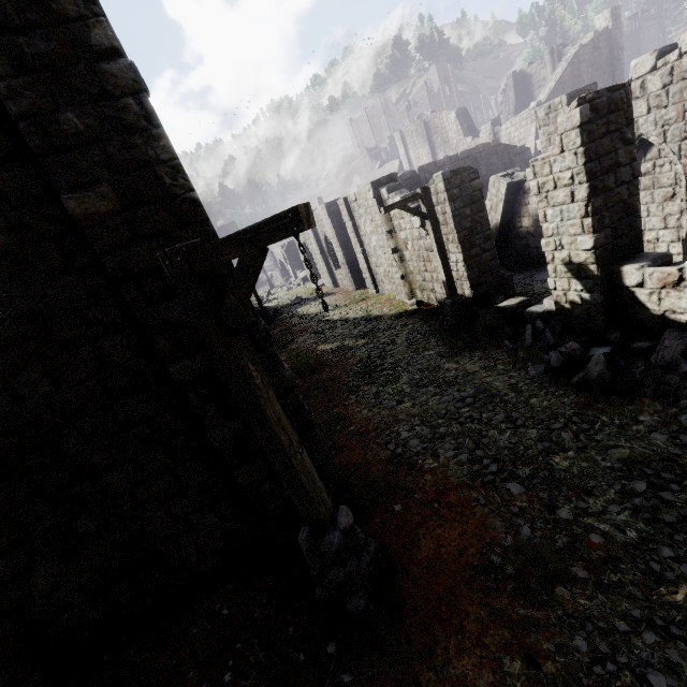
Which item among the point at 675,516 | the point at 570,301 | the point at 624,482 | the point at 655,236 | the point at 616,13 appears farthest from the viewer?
the point at 616,13

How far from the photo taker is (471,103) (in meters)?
69.6

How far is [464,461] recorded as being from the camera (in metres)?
6.20

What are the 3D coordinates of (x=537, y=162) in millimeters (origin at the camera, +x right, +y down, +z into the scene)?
(4182, -3904, 7414)

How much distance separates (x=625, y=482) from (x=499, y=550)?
208 centimetres

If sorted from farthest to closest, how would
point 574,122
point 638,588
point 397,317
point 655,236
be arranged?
1. point 397,317
2. point 655,236
3. point 574,122
4. point 638,588

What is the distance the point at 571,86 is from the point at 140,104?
3805 centimetres

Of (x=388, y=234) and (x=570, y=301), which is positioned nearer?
(x=570, y=301)

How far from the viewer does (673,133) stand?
9.33m

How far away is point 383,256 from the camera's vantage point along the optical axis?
17.5 m

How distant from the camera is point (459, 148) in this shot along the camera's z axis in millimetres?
36938

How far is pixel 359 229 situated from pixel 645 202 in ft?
42.4

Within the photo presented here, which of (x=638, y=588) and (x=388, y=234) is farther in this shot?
(x=388, y=234)

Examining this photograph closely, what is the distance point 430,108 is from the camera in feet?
202

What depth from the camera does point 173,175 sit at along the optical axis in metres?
4.04

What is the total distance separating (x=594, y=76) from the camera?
29.5 m

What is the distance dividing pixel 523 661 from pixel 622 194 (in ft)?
26.4

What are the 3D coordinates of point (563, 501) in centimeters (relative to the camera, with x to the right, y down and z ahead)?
(311, 225, 487)

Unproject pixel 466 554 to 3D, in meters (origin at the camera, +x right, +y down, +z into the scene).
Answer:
(1.66, 2.85, 4.64)

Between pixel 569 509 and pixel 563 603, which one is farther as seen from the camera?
pixel 569 509

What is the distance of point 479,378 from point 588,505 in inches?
164

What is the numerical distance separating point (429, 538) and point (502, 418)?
119 inches

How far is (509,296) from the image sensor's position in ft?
41.1
